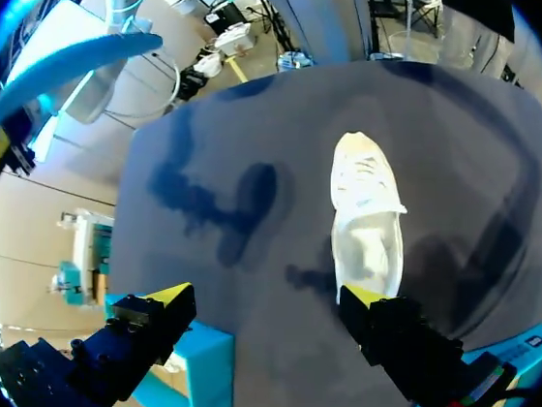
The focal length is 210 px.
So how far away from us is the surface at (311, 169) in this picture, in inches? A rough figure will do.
15 inches.
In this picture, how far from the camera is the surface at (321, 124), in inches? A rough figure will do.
15 inches.
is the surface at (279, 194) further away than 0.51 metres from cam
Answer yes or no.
No.
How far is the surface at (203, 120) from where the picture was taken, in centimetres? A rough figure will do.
54 centimetres.
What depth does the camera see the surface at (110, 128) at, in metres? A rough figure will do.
1.45 metres.
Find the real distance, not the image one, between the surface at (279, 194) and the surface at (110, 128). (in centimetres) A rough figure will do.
203 centimetres.
